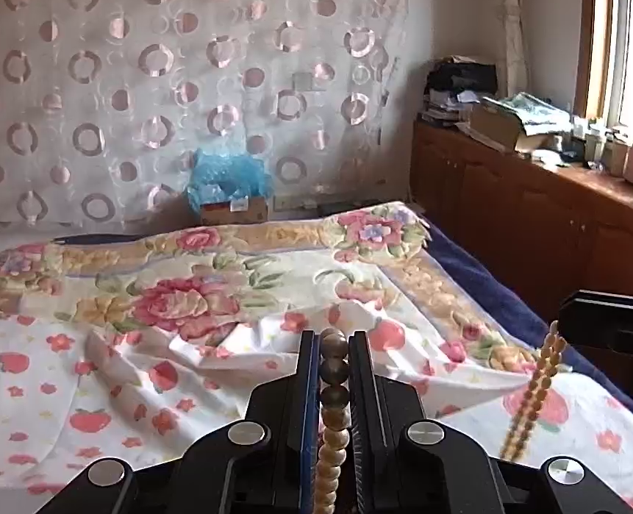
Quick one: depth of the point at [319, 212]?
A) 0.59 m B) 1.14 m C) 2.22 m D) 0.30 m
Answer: C
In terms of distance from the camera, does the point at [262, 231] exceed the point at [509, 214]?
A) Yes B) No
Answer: B
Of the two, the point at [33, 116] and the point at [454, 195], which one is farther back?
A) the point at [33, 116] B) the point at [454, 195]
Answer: B
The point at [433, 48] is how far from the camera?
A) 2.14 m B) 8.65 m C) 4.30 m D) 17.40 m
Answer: A
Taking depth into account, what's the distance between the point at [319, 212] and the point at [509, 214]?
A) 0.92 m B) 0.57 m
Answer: A
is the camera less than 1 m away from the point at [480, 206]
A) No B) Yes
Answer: A
